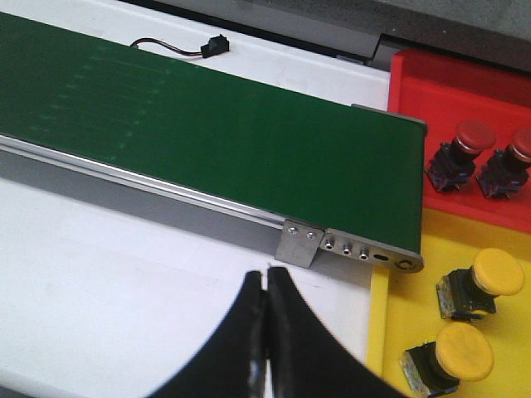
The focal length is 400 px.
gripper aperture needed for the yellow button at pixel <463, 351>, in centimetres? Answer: I'd say 3.7 centimetres.
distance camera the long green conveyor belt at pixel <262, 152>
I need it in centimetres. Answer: Depth: 36.9 centimetres.
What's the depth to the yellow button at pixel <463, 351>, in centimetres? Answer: Roughly 27.6 centimetres.
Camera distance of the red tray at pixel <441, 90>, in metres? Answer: Approximately 0.548 metres.
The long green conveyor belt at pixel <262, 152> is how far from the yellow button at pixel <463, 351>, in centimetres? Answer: 21.8 centimetres or so.
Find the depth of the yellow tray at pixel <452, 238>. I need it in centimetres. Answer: 41.2 centimetres, roughly.
